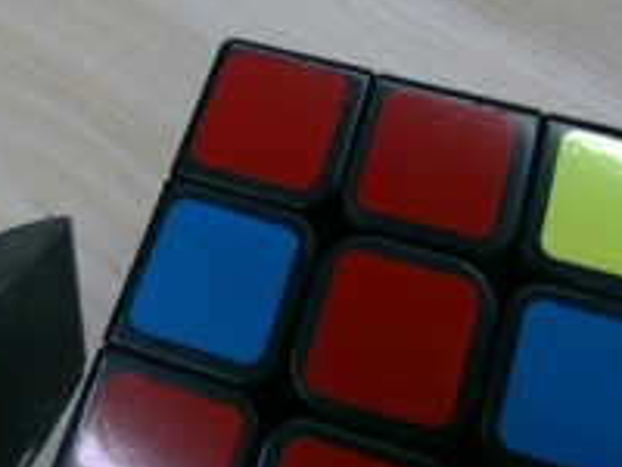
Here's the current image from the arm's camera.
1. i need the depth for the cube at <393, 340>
Depth: 6.9 cm.
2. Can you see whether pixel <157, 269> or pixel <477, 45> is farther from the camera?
Pixel <477, 45>, by depth.
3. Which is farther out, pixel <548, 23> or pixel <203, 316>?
Farther: pixel <548, 23>
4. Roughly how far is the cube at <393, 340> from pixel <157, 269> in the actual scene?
About 2.5 cm apart.
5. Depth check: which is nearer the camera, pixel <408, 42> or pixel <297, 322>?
Pixel <297, 322> is the nearer one.
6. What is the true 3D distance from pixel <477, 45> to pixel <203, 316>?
9.4 cm or so.
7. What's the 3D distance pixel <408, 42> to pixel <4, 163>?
Approximately 8.8 cm.
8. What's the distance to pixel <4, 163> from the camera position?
Maybe 13.9 cm.
